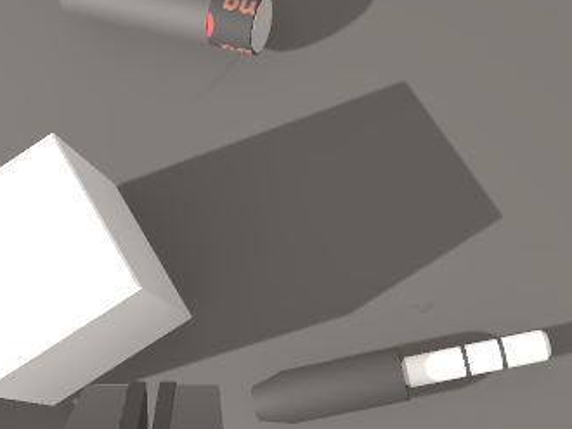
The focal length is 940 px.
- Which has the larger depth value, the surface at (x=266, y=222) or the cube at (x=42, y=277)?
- The surface at (x=266, y=222), by depth.
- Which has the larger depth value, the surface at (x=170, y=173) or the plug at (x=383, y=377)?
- The surface at (x=170, y=173), by depth.
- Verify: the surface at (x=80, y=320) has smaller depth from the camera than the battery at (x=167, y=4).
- yes
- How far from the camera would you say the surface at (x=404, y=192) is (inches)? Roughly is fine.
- That's 8 in.
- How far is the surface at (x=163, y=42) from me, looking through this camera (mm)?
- The camera is 233 mm from the surface at (x=163, y=42).
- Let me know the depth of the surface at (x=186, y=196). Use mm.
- About 222 mm.
